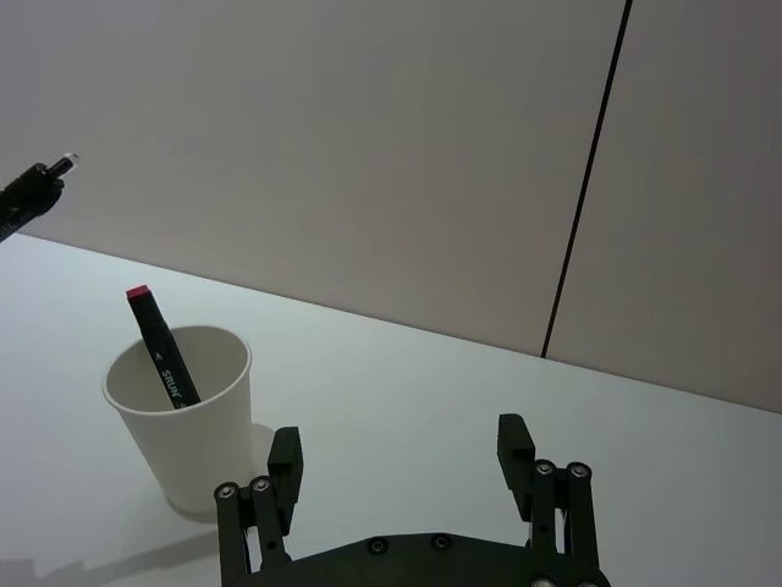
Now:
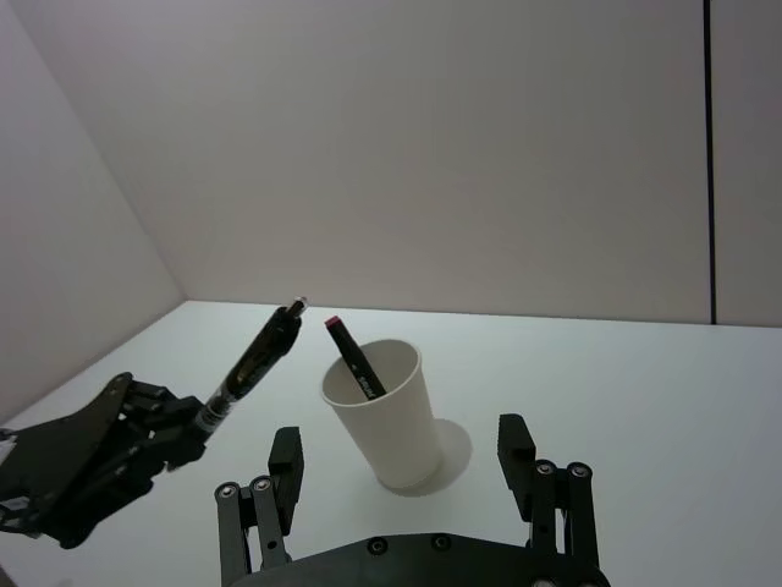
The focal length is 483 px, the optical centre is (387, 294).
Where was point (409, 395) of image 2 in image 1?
[232, 402]
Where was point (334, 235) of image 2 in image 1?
[161, 179]
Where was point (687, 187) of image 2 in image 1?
[554, 222]
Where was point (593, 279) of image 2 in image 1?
[444, 293]
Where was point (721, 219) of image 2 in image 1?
[575, 261]
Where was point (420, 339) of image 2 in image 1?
[247, 323]
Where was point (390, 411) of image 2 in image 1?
[204, 420]
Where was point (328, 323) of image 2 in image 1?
[130, 293]
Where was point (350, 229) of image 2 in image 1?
[183, 176]
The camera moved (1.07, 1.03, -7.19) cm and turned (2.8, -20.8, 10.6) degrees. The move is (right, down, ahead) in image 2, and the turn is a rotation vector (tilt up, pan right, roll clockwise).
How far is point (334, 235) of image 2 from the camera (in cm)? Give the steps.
Same point in image 1: (161, 179)
Lens distortion: small
Corrected for the turn = (161, 179) rotated by (-2.8, 20.8, -10.6) degrees = (338, 237)
Shift in x = 338 - 334 = 4 px, too small to triangulate
Depth by eye ≈ 69.4 cm
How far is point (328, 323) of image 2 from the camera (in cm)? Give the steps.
Same point in image 1: (130, 293)
Lens distortion: small
Corrected for the turn = (130, 293) rotated by (-2.8, 20.8, -10.6) degrees = (330, 343)
Shift in y = 343 - 323 = 20 px
Pixels from centre = 343 - 294 = 49 px
Depth = (focal length × move down - pixels from centre × move ahead) / shift = (483 × 1.03 - 49 × (-7.19)) / 20 = (497.49 - (-352.31)) / 20 = 849.8 / 20 = 42.5 cm
